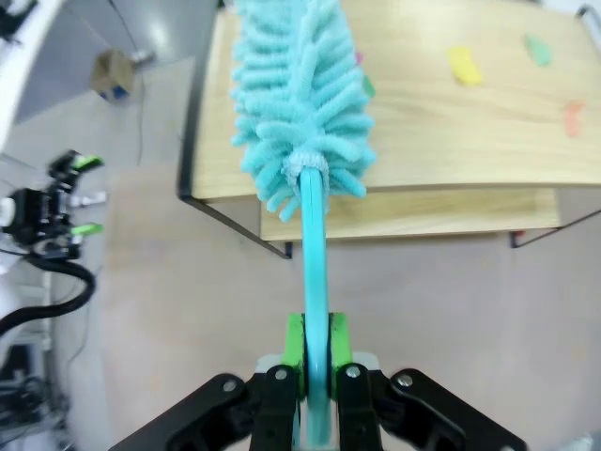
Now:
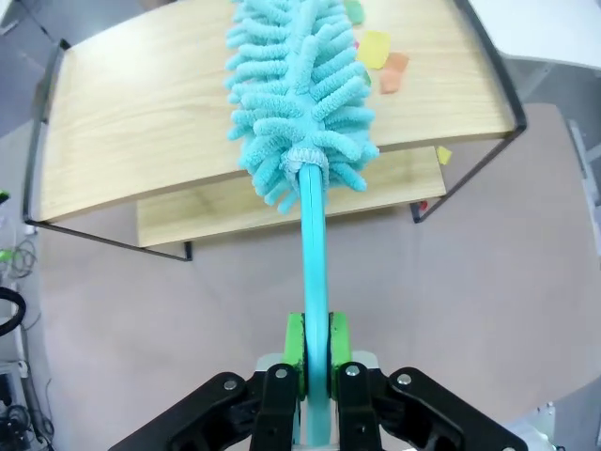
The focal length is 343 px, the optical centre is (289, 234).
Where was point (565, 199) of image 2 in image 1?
out of view
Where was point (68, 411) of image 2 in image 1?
[111, 395]
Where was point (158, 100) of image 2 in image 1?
hidden
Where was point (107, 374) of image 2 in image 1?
[168, 362]
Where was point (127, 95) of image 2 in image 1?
hidden
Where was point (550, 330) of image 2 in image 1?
out of view
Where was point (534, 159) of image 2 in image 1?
out of view
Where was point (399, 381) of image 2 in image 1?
on the gripper
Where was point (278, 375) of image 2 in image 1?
on the gripper
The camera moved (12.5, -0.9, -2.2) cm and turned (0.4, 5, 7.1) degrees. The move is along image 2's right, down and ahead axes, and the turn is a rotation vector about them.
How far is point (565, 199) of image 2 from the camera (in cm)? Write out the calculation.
Same point in image 1: out of view, so can't triangulate
Depth ≈ 46.5 cm
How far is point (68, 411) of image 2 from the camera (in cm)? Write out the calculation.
Same point in image 1: (111, 395)
Lens distortion: too large to triangulate
Depth ≈ 61.3 cm
